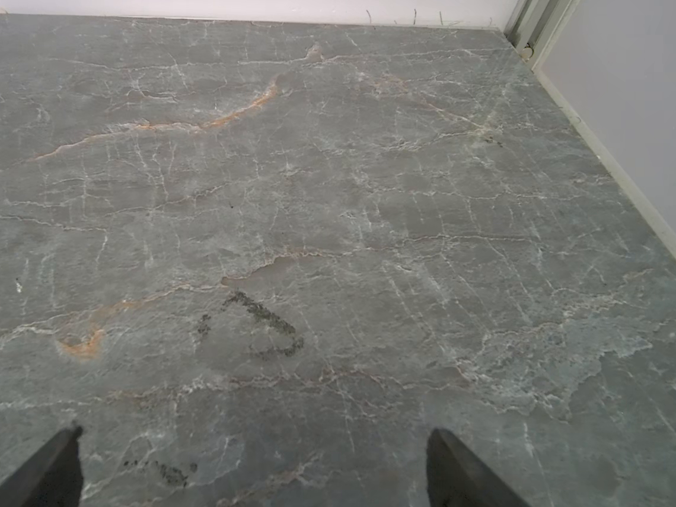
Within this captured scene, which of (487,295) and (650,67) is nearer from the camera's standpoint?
(487,295)

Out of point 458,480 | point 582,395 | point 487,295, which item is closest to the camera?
point 458,480

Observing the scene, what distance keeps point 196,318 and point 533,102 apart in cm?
29.5

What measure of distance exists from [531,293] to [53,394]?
0.749 feet

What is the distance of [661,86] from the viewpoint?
331 mm

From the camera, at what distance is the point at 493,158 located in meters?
0.288

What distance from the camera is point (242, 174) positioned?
0.239 m

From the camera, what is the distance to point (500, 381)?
0.646ft

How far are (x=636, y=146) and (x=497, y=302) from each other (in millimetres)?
210

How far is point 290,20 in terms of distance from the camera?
385mm

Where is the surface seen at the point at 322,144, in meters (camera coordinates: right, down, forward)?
(-0.012, -0.068, 0.267)

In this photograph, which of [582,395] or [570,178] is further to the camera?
[570,178]

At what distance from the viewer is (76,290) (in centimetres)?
17.4

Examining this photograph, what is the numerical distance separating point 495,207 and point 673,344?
0.096m

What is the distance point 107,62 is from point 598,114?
40.3cm

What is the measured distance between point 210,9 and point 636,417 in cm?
40.8

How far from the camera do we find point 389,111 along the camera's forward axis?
0.301 m

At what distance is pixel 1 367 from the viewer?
5.82 inches

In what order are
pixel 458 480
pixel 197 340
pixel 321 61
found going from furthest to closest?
pixel 321 61
pixel 197 340
pixel 458 480

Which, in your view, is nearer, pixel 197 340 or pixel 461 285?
pixel 197 340

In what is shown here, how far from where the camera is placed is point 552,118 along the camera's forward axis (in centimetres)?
32.7

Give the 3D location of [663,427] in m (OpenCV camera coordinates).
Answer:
(0.129, 0.065, 0.202)

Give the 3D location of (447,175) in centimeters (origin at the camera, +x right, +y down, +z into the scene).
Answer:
(6.5, -4.7, 27.1)
